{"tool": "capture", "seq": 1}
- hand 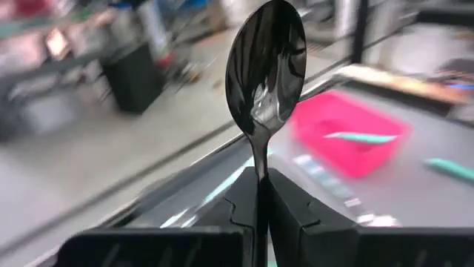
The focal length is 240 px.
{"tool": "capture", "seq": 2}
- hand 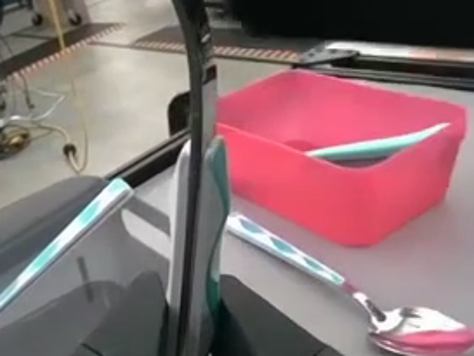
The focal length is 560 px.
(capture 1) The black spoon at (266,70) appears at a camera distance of 0.1 meters.
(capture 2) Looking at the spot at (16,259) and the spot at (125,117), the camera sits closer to the spot at (16,259).
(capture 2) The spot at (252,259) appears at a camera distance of 0.4 meters.
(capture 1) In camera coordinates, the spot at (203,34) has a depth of 4.5 meters.
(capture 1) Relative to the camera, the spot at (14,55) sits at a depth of 2.2 meters.
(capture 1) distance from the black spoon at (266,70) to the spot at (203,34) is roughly 4.9 meters
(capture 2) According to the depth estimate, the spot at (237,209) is 0.5 meters from the camera.
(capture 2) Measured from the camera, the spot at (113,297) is 0.4 meters away.
